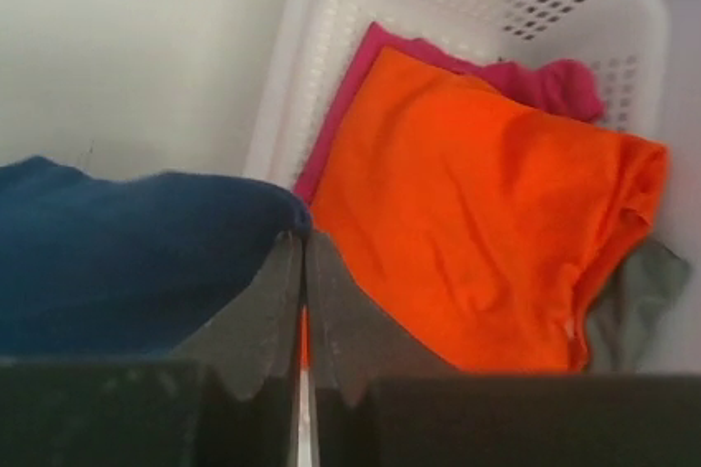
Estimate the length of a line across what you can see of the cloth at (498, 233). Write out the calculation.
True size ~ 19.6 cm
Edge pixels: (325, 171), (609, 273)
Size in the image = sqrt((609 - 325)**2 + (273 - 171)**2) = 302 px
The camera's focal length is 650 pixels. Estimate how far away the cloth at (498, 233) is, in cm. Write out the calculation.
Depth = focal length * true size / size in the image = 650 * 19.6 / 302 = 42.2 cm
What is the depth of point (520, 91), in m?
0.488
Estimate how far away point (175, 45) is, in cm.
44.9
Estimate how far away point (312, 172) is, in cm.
45.2
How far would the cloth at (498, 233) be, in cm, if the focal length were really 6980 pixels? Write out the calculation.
Depth = focal length * true size / size in the image = 6980 * 19.6 / 302 = 453.0 cm
